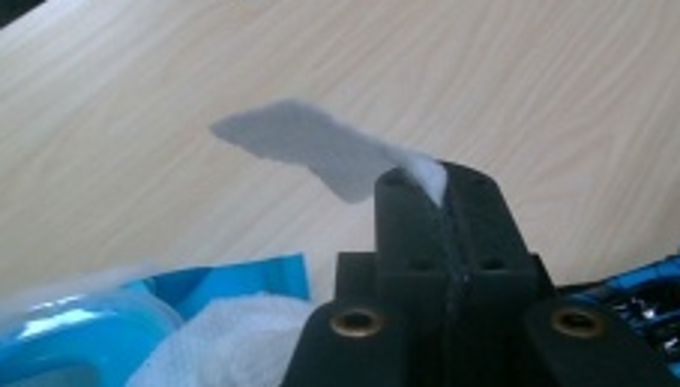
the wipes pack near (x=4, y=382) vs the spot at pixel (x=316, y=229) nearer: The wipes pack near (x=4, y=382).
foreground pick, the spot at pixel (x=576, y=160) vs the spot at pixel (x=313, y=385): The spot at pixel (x=313, y=385).
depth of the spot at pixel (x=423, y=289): 8.2 centimetres.
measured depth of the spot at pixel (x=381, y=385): 6.2 centimetres.
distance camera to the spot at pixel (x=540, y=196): 40.8 centimetres.
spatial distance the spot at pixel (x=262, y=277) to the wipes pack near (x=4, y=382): 11.7 centimetres.
